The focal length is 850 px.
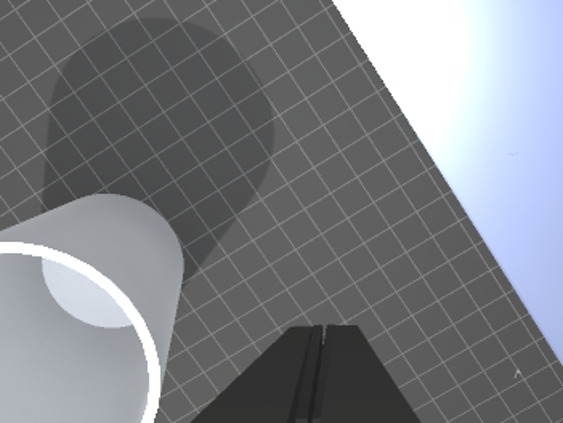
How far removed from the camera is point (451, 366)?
1.091 feet

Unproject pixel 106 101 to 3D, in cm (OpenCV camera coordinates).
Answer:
(-6.3, -4.0, 31.5)

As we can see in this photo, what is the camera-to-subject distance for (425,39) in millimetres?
298

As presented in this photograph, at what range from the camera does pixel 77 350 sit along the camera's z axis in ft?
1.055

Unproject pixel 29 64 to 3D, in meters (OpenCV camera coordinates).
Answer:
(-0.089, -0.053, 0.313)

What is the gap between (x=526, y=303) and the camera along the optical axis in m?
0.324

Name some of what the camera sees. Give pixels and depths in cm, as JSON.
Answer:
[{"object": "cup", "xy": [36, 350], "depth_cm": 31.2}]

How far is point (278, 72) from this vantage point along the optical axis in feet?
1.002

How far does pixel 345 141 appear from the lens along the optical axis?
311 millimetres

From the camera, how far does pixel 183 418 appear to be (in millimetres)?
349

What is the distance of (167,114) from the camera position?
314mm
